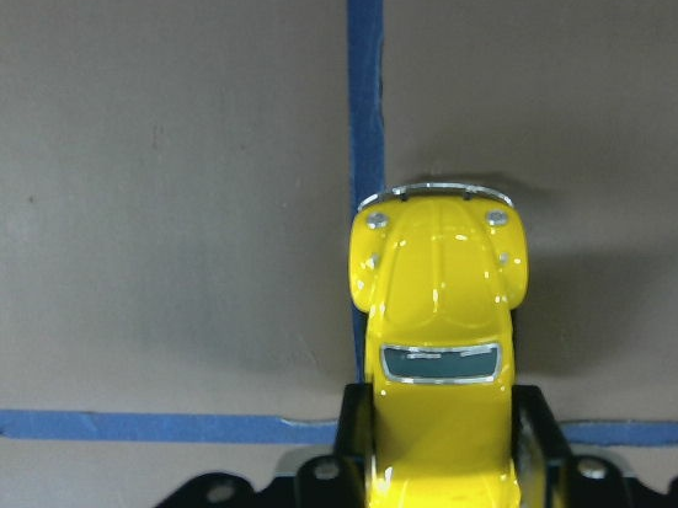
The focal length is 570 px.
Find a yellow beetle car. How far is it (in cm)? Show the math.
Position in the image: (438, 255)
Opposite edges: (366, 345), (512, 345)
Size in pixels = 512 - 366 = 146 px
Real size ≈ 3.5 cm
Distance from the camera = focal length * real size / size in pixels = 570 * 3.5 / 146 = 13.7 cm
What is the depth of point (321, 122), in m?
0.165
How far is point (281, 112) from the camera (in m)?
0.165
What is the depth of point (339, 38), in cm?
16.1
